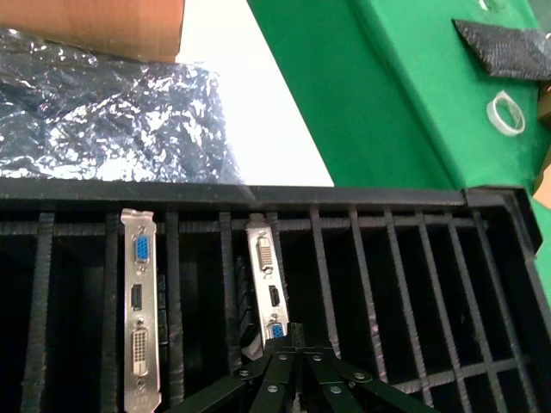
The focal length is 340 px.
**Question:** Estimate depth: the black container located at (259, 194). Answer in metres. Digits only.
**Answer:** 0.247

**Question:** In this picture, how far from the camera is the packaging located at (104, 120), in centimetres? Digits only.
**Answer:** 30.6

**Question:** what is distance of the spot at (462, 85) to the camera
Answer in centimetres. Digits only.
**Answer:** 67.8

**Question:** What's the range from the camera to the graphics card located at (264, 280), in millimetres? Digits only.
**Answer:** 232

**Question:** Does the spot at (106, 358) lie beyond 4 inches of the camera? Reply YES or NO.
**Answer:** YES.

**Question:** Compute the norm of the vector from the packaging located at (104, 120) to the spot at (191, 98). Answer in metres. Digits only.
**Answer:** 0.094

